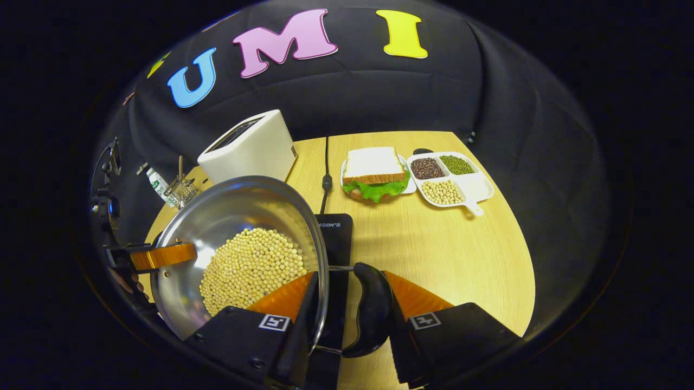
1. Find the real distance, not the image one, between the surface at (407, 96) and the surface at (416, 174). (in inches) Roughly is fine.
~17 inches
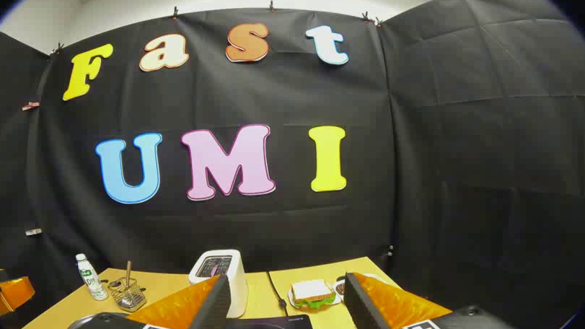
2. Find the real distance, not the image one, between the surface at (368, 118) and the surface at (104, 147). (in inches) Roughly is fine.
~47 inches
